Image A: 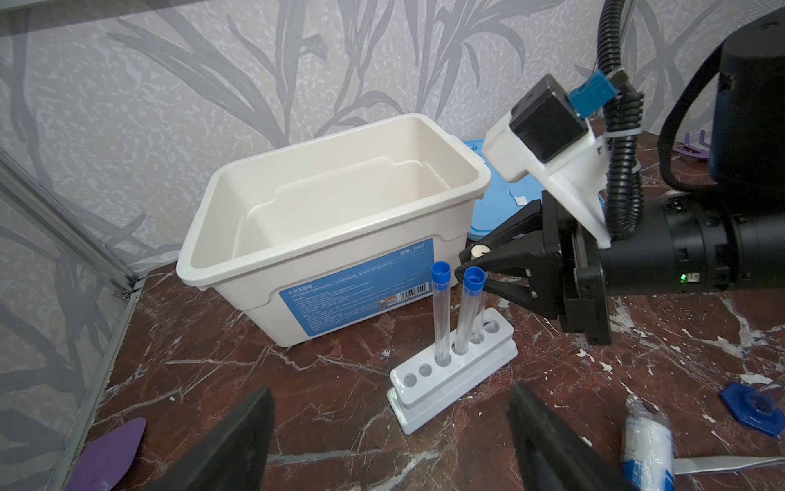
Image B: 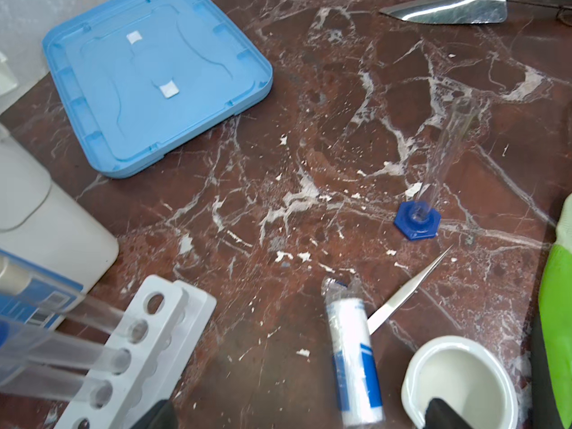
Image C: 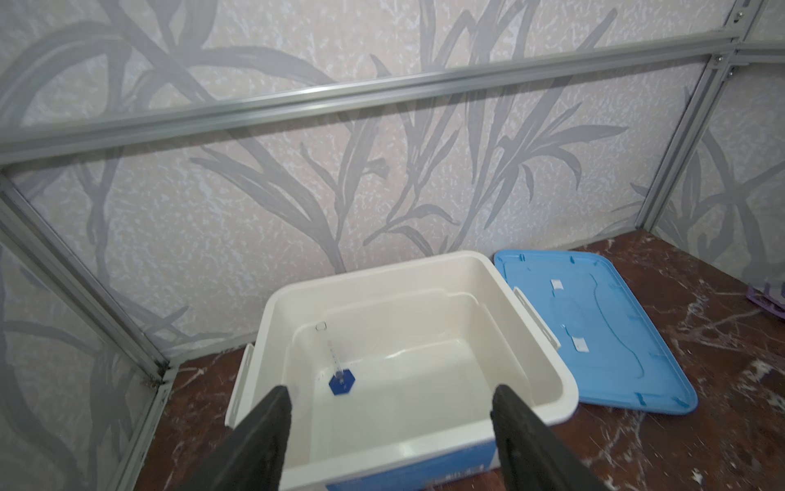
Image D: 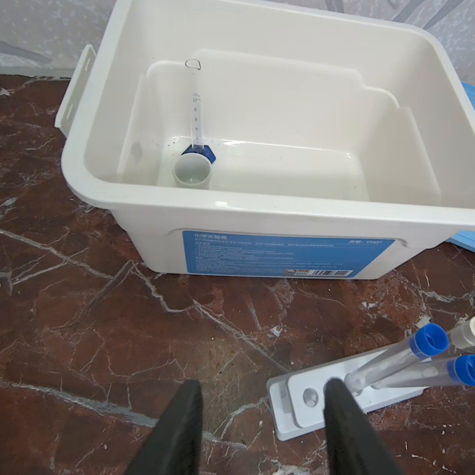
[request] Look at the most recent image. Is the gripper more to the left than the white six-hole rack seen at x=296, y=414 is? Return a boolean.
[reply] true
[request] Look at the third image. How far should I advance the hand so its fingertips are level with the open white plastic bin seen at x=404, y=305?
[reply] It's 29.6 cm.
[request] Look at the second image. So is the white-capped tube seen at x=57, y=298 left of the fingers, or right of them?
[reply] The answer is left.
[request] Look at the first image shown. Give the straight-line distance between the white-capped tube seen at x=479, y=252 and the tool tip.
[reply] That's about 16.2 cm.
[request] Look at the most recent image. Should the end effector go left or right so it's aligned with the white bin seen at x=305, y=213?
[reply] Hmm, right.
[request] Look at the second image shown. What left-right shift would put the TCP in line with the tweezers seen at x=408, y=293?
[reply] For the tweezers seen at x=408, y=293: 9.5 cm to the right.
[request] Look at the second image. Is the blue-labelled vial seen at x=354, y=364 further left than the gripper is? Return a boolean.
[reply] false
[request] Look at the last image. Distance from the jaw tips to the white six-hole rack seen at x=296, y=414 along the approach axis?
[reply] Roughly 10.7 cm ahead of the tips.
